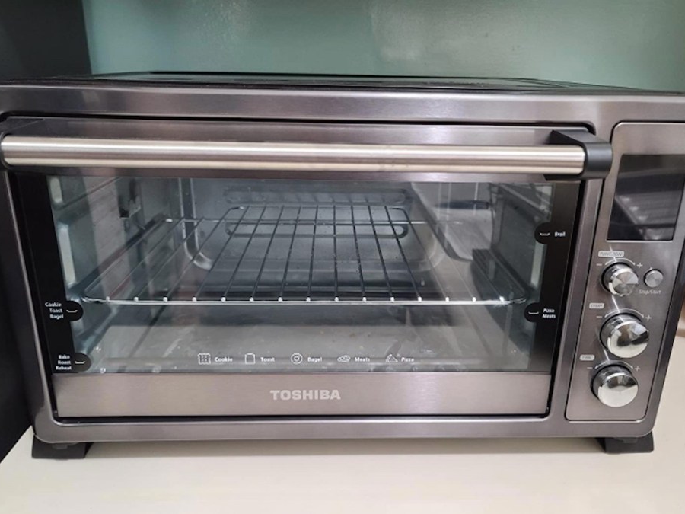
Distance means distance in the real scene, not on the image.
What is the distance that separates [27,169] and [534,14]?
78 centimetres

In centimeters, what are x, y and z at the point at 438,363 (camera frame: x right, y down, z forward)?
(10, 12, 59)

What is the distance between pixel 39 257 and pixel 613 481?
624 mm

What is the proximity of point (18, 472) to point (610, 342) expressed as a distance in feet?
2.05

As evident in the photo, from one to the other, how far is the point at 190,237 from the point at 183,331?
161mm

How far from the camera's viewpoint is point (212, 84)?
51 centimetres

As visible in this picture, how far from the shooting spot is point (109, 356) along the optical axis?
589mm

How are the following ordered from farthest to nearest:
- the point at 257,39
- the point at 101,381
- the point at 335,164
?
the point at 257,39, the point at 101,381, the point at 335,164

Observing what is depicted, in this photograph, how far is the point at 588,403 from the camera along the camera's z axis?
58 cm

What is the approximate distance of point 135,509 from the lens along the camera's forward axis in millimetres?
537

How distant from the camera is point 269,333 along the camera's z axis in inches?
24.1

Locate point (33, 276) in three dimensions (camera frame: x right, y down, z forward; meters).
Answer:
(-0.30, 0.02, 0.53)

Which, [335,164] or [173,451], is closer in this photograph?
[335,164]

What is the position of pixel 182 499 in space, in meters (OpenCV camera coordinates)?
(-0.16, 0.24, 0.55)

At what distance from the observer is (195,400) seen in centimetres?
58

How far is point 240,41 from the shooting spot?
0.89 m

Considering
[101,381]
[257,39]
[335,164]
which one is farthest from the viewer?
[257,39]

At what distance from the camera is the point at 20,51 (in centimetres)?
64

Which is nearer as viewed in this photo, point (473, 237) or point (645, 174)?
point (645, 174)

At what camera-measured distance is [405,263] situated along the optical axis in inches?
27.0

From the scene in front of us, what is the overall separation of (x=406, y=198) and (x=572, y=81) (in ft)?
1.59

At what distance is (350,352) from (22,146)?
363 millimetres
